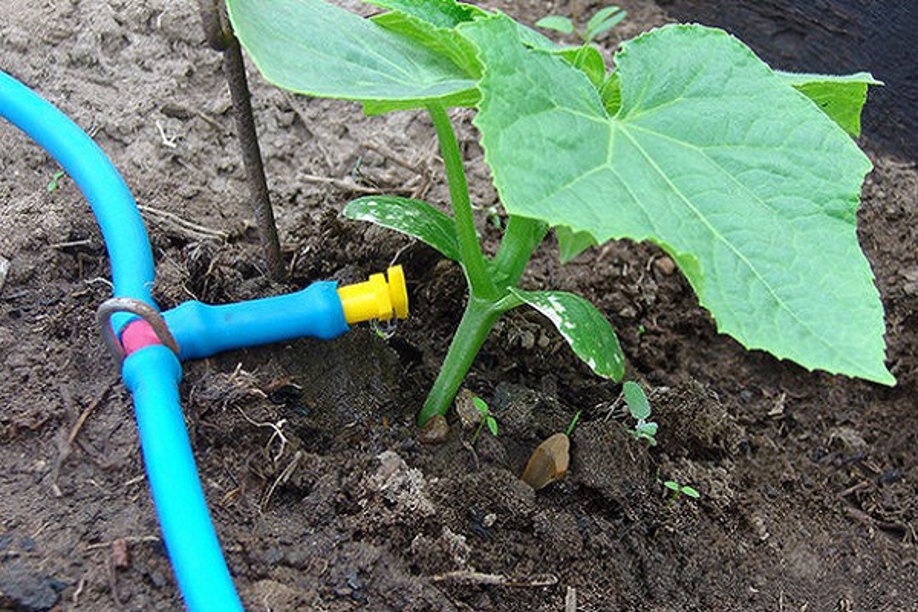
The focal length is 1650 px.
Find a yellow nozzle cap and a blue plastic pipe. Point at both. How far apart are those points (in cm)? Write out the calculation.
Yellow nozzle cap: pixel (375, 297), depth ≈ 51.1 cm
Blue plastic pipe: pixel (257, 322), depth ≈ 50.3 cm
Difference in the image plane ≈ 3.6 cm
Depth difference = 51.1 - 50.3 = 0.8 cm
Total distance = sqrt(difference in the image plane^2 + depth difference^2) = sqrt(3.6^2 + 0.8^2) = 3.7 cm
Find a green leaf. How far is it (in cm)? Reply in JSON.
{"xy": [695, 182], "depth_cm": 42.8}
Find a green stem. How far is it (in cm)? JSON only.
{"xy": [462, 208], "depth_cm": 48.3}
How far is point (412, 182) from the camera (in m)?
0.597
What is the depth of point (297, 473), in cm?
48.8
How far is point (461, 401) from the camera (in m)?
0.523
